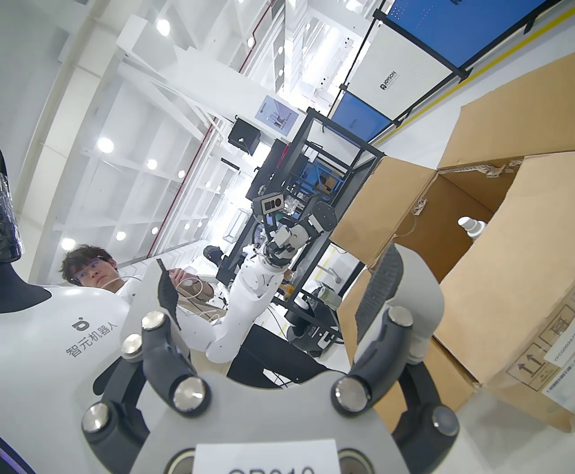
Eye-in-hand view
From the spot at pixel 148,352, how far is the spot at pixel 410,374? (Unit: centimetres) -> roughly 9.0 centimetres
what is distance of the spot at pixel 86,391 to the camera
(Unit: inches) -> roughly 9.9 inches
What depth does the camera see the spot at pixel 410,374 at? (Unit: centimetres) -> roughly 7.5 centimetres
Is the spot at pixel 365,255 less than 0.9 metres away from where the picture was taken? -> yes
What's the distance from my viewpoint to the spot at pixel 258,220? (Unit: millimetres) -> roughly 465 millimetres
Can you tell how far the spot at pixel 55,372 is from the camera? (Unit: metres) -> roughly 0.236 metres
